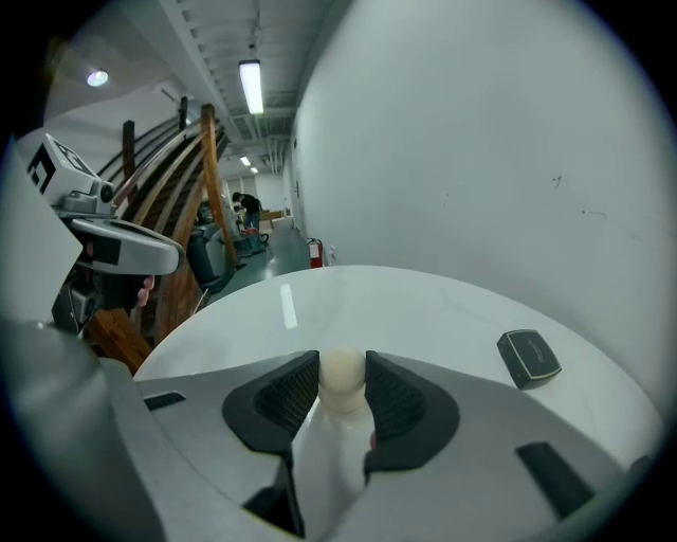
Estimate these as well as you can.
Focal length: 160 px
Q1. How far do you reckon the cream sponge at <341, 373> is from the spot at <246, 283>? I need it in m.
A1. 2.071 metres

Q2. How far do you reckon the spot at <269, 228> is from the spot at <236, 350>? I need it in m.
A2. 4.704 metres

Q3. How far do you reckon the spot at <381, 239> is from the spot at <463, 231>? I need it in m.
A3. 0.381 metres

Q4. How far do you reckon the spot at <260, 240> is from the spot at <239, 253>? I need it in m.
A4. 0.440 metres

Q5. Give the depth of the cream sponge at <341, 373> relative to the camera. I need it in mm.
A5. 99 millimetres

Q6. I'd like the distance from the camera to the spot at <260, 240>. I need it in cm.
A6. 267.3 centimetres

